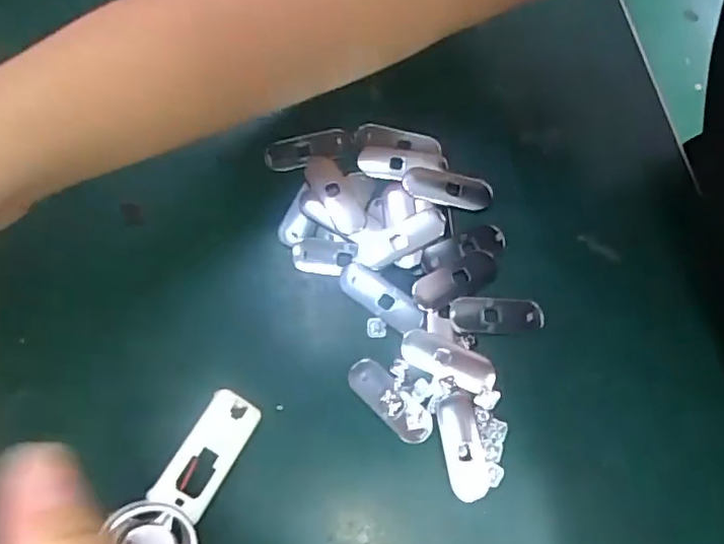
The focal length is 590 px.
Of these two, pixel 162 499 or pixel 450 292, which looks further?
pixel 450 292

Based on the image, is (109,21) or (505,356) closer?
(109,21)

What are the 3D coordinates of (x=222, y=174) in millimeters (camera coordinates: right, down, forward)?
(-77, -54, 330)

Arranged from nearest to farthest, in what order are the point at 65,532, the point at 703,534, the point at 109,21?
the point at 65,532 < the point at 109,21 < the point at 703,534

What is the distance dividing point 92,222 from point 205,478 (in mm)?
148

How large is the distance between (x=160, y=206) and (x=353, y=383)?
0.461 feet

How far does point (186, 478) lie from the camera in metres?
0.262

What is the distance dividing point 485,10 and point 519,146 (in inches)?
3.15

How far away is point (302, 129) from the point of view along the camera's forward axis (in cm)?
34.0

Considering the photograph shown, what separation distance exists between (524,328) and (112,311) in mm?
215

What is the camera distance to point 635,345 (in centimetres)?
30.4

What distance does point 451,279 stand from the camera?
315mm

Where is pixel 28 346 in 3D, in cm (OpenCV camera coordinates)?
(-16.6, 3.7, 30.0)

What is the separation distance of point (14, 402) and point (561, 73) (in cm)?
33.7

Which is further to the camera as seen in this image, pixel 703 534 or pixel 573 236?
pixel 573 236

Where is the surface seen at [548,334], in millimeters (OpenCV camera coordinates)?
(99, 33, 307)

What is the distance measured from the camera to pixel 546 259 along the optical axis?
0.324 metres

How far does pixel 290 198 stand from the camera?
13.09 inches

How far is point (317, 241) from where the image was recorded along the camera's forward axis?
320 millimetres

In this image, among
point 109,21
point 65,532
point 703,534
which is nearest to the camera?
point 65,532

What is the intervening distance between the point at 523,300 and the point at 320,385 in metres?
0.117

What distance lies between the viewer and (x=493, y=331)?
12.09 inches

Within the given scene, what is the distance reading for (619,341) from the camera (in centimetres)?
30.5
